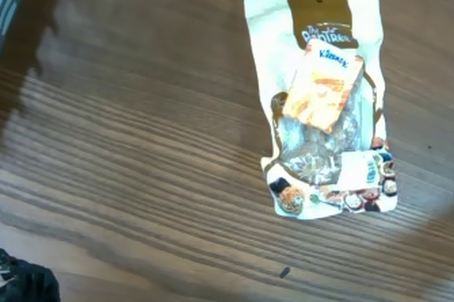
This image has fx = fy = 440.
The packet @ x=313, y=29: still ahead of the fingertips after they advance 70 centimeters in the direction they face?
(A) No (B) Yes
A
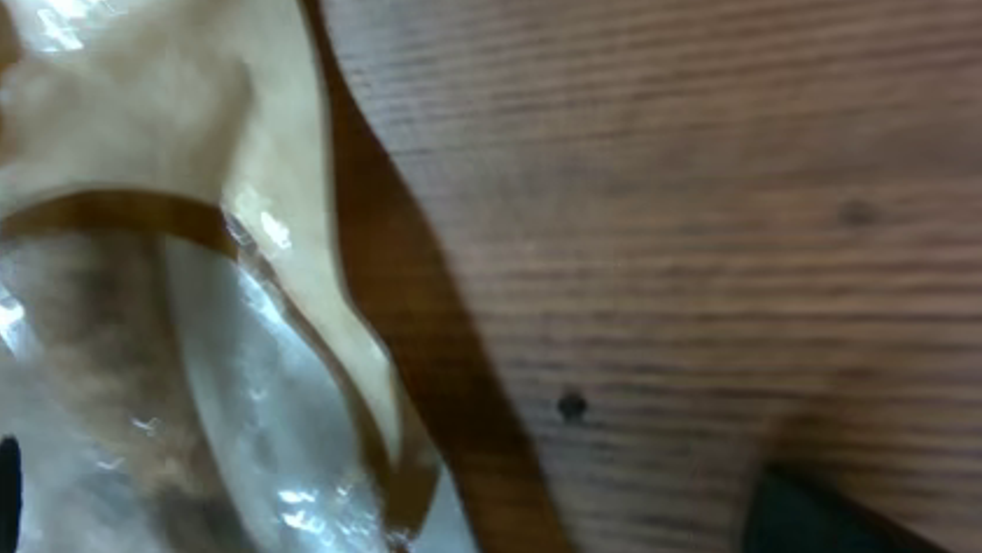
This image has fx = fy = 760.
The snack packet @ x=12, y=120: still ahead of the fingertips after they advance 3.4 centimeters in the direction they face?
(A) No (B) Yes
B
